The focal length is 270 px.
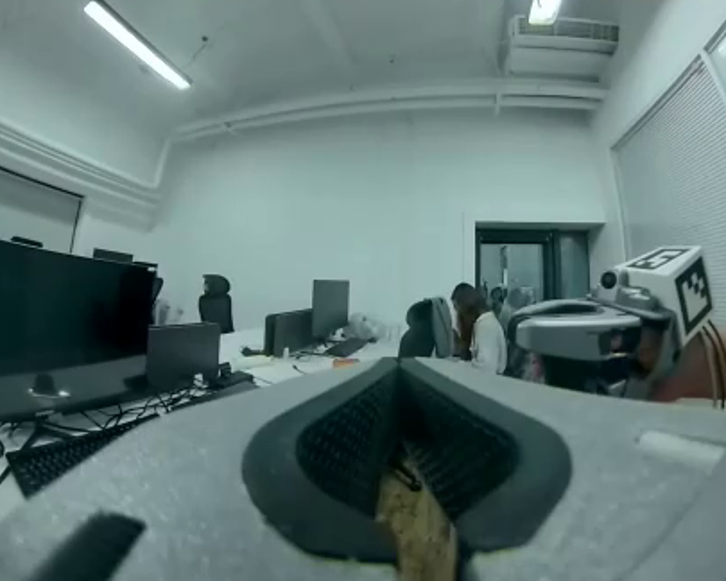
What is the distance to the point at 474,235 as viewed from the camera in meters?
2.105

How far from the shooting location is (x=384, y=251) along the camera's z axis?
2372 millimetres

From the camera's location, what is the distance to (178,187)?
323.9cm

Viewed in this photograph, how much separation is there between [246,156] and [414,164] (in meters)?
2.037

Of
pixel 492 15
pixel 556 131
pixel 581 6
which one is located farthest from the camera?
pixel 556 131

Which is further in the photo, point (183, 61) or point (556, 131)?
point (183, 61)

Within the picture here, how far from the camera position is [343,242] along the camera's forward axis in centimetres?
249.8

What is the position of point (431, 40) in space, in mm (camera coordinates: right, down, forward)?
(579, -2265, 1761)

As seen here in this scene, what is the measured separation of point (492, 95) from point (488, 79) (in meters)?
0.148

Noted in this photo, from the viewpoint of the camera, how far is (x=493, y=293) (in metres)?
2.333

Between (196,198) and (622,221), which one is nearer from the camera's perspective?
(622,221)

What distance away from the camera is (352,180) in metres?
2.468

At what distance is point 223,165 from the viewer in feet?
9.834

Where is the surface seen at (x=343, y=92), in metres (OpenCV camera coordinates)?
(-0.227, -1.785, 2.060)

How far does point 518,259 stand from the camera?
2294 mm

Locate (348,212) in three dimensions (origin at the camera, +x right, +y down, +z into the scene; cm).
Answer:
(-14.5, -72.6, 248.0)

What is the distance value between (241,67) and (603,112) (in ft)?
12.244

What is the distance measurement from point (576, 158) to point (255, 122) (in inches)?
130.09

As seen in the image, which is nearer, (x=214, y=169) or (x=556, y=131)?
(x=556, y=131)

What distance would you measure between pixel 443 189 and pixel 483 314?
1.201m

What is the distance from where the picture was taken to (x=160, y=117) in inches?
110.22

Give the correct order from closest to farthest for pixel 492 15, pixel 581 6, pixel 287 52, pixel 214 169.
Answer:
pixel 581 6
pixel 492 15
pixel 287 52
pixel 214 169

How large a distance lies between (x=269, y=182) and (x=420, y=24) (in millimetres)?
2207
